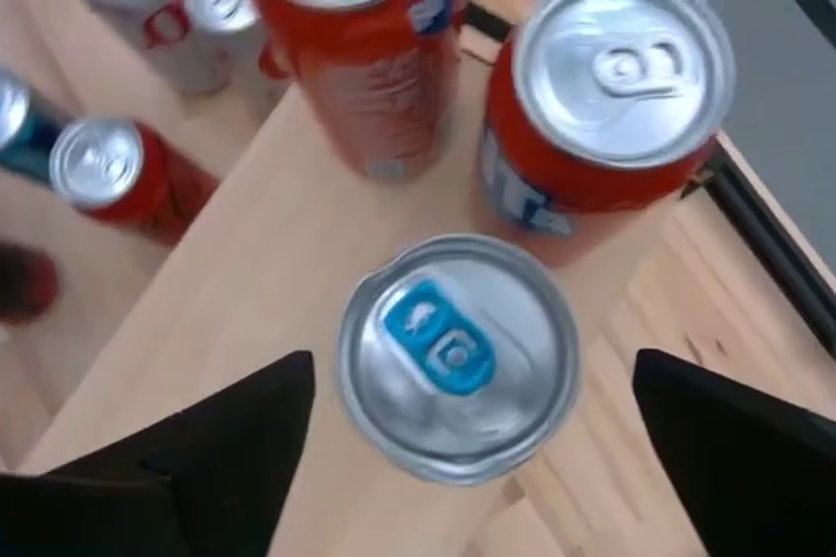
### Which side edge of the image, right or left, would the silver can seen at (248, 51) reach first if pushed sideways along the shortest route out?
Left

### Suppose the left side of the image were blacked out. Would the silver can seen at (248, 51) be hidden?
Yes

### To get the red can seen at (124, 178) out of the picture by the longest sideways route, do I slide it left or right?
Right

